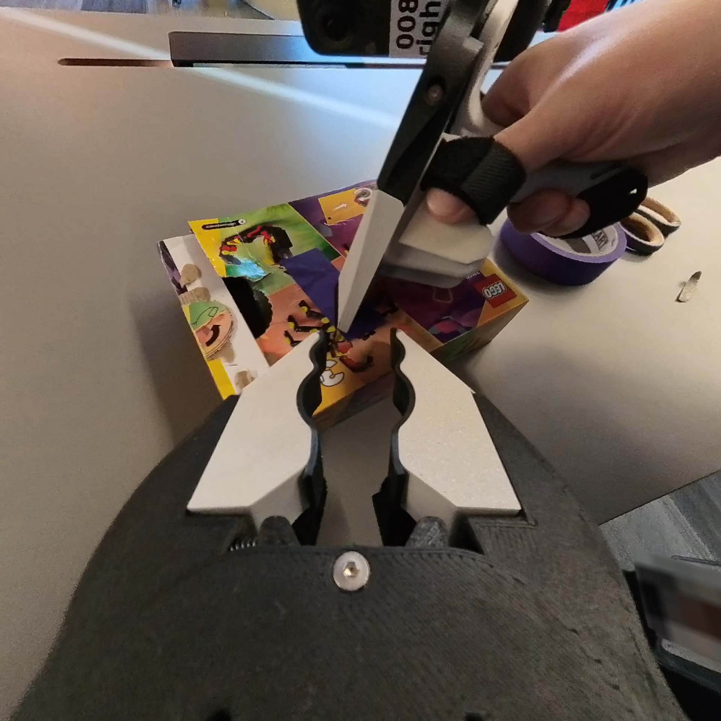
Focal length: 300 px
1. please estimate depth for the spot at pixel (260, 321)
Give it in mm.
156 millimetres
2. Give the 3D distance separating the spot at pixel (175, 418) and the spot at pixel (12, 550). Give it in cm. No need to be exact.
8 centimetres
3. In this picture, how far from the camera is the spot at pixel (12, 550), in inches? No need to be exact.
5 inches
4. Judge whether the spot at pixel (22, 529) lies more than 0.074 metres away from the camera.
yes
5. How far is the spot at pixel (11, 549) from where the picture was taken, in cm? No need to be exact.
13 centimetres
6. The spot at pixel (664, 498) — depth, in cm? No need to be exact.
94 centimetres
